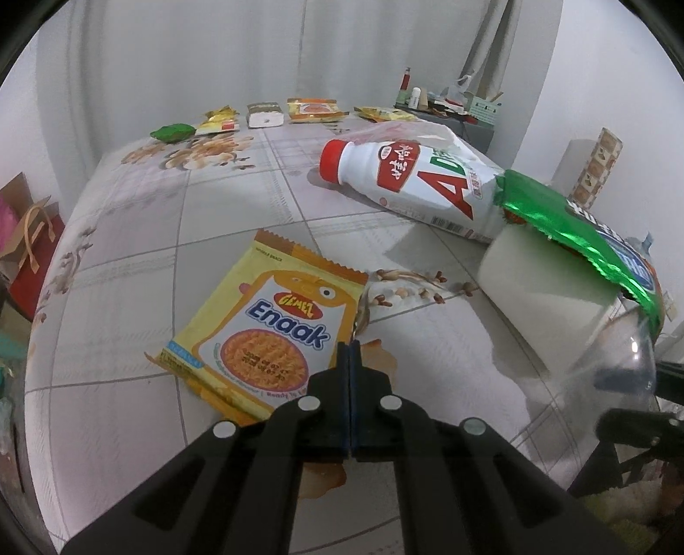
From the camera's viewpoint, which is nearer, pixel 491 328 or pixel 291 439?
pixel 291 439

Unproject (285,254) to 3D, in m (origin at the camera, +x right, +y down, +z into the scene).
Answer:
(-0.035, -0.014, 0.162)

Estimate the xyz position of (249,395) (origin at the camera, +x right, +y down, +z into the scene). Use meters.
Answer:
(-0.039, 0.049, 0.100)

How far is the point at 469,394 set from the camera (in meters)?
0.12

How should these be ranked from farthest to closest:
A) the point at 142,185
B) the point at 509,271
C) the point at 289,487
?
the point at 142,185, the point at 509,271, the point at 289,487

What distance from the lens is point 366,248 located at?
0.610 ft

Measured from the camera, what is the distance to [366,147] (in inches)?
7.81

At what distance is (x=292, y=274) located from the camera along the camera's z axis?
15.1cm

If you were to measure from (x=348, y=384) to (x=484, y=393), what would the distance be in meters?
0.09

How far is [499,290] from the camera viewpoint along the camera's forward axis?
14.0 cm

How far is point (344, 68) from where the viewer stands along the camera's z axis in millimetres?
775

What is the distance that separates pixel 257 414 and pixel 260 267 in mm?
86

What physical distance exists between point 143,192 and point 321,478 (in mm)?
295

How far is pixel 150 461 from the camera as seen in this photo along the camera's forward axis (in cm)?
7.4

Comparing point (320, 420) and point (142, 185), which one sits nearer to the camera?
point (320, 420)

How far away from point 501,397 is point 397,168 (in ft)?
0.55

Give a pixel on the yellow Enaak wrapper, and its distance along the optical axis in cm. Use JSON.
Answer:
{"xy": [265, 329], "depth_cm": 12.4}

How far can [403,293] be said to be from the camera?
0.16 metres
